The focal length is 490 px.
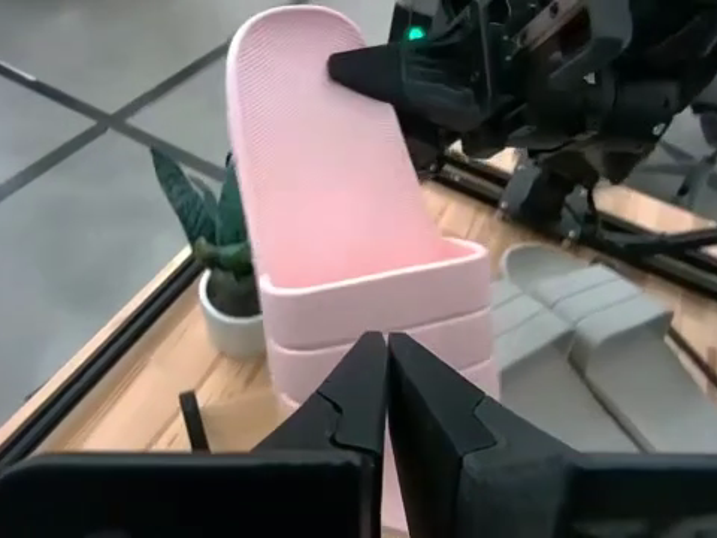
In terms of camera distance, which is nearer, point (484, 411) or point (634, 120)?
point (484, 411)

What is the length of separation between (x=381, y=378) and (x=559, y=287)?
1.207ft

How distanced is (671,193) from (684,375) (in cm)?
192.7

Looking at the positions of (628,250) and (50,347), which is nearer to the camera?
(628,250)

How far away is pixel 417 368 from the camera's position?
8.5cm

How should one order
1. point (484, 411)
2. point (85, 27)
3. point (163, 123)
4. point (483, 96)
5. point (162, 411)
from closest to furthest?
point (484, 411), point (483, 96), point (162, 411), point (163, 123), point (85, 27)

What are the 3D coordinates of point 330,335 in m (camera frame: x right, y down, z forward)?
(-0.011, 0.027, 0.196)

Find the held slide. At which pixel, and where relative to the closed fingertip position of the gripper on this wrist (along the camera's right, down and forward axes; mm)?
(335, 180), offset (-19, -63, 125)

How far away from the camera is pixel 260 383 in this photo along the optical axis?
52.9 centimetres

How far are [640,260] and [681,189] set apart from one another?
1599 mm

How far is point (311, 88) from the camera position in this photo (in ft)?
0.766

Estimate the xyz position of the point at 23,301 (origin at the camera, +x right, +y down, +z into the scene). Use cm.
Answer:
(-109.0, 10.5, 153.6)

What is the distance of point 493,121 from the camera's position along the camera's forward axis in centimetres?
24.6

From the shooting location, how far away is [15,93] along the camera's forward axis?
2.166 meters

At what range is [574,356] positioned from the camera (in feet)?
1.244

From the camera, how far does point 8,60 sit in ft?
7.563

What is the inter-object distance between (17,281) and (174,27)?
1.793 metres

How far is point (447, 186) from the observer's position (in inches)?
30.77
